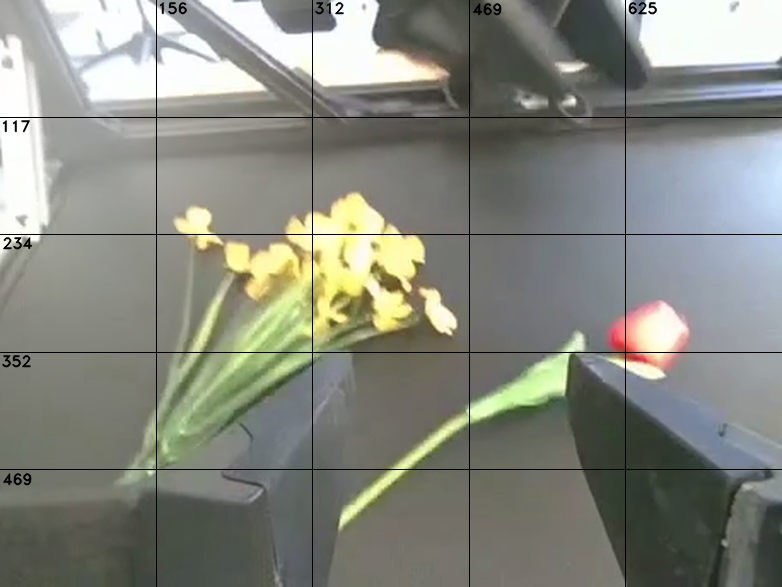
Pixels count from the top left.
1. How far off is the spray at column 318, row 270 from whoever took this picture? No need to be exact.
approx. 335 millimetres
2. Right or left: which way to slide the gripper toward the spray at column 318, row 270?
left
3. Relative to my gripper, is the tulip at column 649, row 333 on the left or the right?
right
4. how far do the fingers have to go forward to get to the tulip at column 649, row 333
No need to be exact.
approx. 171 millimetres
